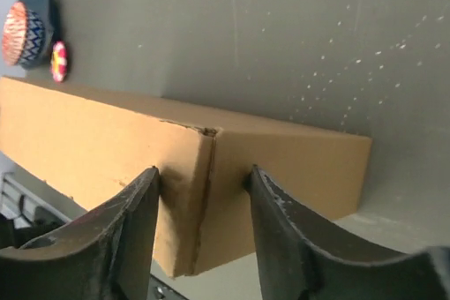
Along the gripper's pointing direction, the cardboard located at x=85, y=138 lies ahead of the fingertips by 1.4 inches.
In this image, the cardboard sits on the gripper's left.
